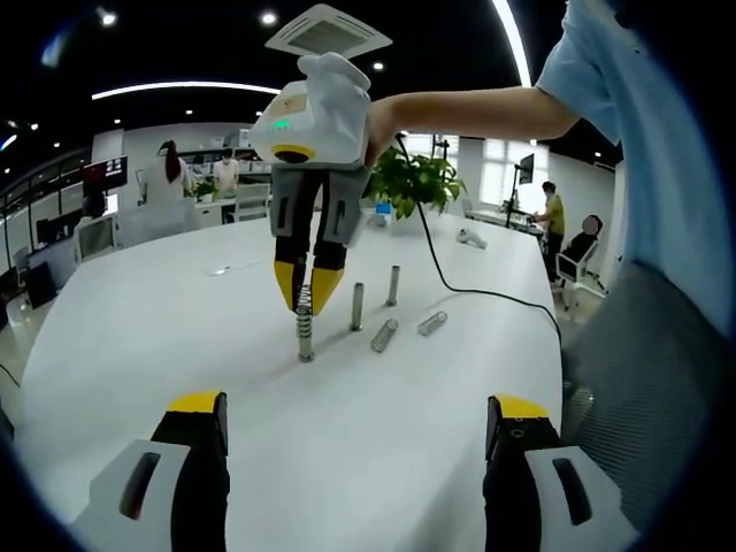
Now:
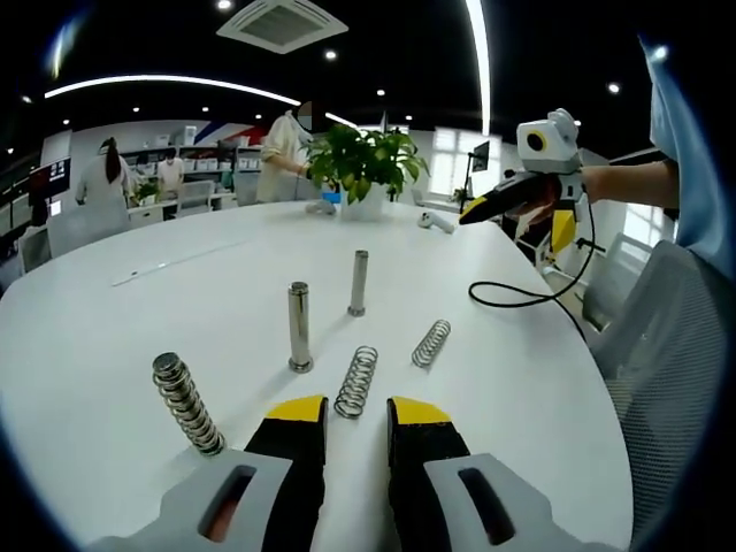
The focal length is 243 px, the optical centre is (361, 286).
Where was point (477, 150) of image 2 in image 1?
[523, 162]
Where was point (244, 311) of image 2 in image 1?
hidden
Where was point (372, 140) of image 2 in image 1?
[417, 164]
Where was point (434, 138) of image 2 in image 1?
[484, 147]
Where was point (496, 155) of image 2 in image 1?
[543, 166]
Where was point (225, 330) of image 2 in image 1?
hidden
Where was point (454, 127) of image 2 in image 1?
[502, 138]
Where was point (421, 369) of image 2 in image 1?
[423, 336]
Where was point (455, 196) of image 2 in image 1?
[504, 207]
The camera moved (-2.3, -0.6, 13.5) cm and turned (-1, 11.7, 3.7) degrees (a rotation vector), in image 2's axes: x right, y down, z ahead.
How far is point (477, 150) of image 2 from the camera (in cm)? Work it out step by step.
Same point in image 1: (523, 162)
Lens distortion: too large to triangulate
Depth by eye ≈ 232.0 cm
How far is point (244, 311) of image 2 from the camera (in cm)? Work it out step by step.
Same point in image 1: hidden, so can't triangulate
Depth by eye ≈ 20.7 cm
